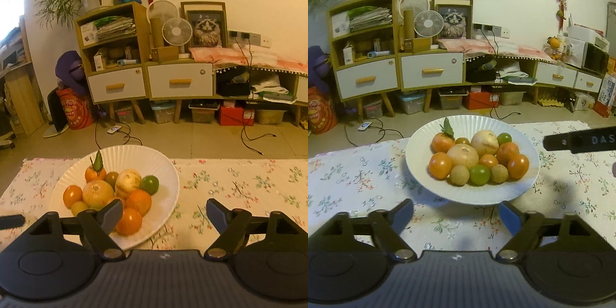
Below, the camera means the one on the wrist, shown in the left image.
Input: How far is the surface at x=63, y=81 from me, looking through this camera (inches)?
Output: Looks like 42.0 inches.
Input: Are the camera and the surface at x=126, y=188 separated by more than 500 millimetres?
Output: no
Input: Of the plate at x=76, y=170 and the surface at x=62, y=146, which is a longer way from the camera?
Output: The surface at x=62, y=146 is more distant.
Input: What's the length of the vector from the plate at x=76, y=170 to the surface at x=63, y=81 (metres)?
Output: About 1.063 metres, straight-line.
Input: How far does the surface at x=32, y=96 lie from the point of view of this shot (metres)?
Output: That's 1.424 metres.
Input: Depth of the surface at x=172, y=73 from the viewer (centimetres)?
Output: 90.6 centimetres, roughly.
